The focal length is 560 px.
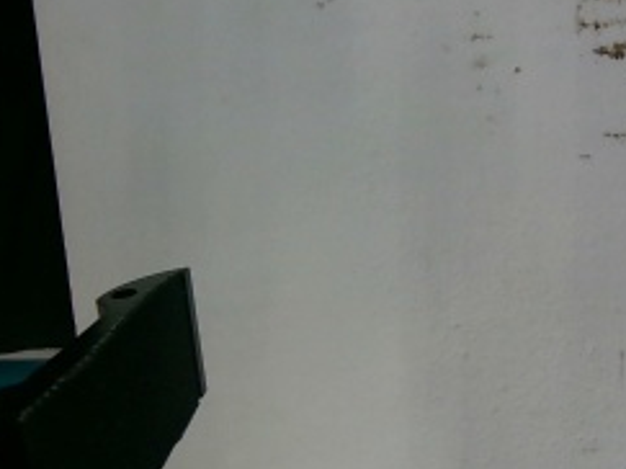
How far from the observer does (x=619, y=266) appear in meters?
0.214

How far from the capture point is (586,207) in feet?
0.705

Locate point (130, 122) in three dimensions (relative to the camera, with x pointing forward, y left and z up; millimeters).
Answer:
(252, 75, 47)

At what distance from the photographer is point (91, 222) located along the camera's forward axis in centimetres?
26.0

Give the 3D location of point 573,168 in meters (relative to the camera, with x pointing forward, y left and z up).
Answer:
(0.215, -0.105, 0.027)

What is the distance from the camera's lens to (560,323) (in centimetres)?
22.0

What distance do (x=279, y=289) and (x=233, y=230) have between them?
3.2 centimetres

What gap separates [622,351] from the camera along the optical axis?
21.6cm

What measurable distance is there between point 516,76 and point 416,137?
0.155 feet

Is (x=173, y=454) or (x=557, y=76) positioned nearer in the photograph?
(x=557, y=76)

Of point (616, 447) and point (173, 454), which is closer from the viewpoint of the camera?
point (616, 447)

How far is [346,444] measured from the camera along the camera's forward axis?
243 millimetres

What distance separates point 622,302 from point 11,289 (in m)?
0.355

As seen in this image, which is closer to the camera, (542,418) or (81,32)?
(542,418)

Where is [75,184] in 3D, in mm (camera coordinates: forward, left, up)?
(260, 100, 21)

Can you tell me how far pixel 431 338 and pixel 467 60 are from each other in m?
0.116

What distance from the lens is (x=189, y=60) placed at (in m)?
0.245

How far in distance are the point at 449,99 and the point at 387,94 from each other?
25mm

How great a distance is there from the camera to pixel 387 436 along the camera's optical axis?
239mm

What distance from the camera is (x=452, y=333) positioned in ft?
0.755

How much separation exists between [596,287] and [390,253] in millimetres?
87
